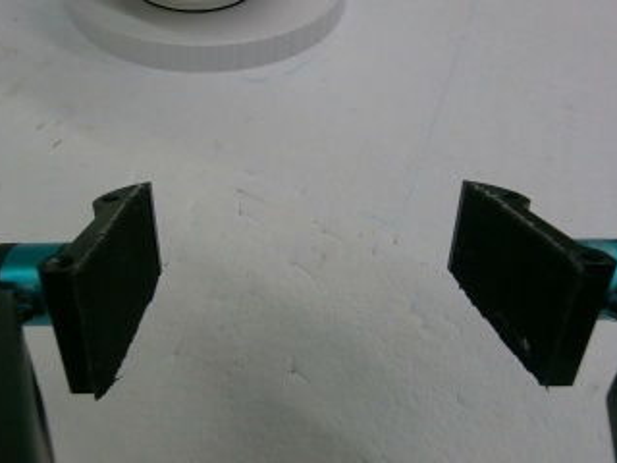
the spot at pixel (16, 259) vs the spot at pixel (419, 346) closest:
The spot at pixel (16, 259)
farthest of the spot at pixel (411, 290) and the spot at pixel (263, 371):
The spot at pixel (411, 290)
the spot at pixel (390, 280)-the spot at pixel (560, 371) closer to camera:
The spot at pixel (560, 371)
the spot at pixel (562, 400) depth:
138 mm
